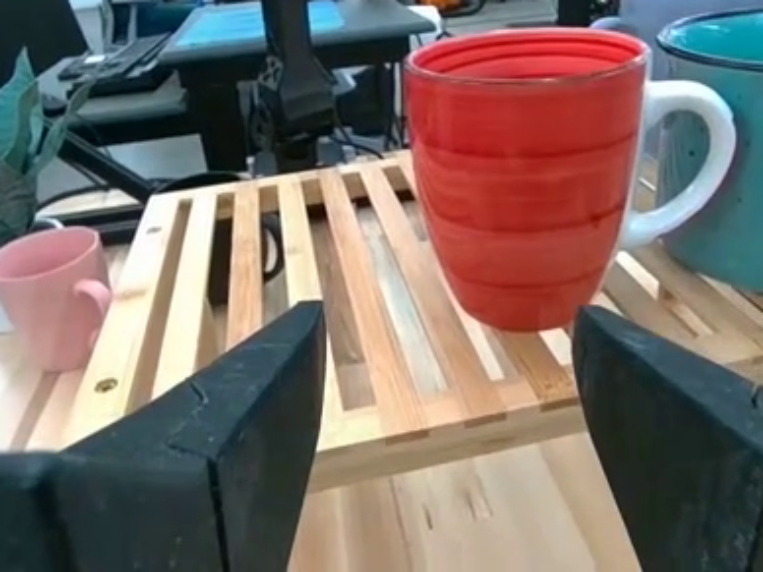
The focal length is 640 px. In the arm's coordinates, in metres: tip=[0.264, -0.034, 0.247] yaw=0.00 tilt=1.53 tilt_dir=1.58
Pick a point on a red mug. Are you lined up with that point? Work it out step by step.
Red mug: at (524, 181)
Going straight down, the gripper lands: below the image
Error right in the image ≈ 0.031 m
Error up in the image ≈ 0.113 m
Image right, in the arm's axes = (cos(yaw), sin(yaw)) = (cos(0.00), sin(0.00)) = (1.000, 0.000)
Image up, in the arm's axes = (-sin(yaw), cos(yaw)) = (0.000, 1.000)
Move = error right × image right + error up × image up = 0.031 × (1.000, 0.000) + 0.113 × (0.000, 1.000) = (0.031, 0.113) m
Goal = tip + move = (0.264, -0.034) + (0.031, 0.113) = (0.295, 0.079) m
Length of the move = √(0.031² + 0.113²) = 0.117 m
Lined up (within 0.02 m)? 0.117 ≥ 0.02, so no
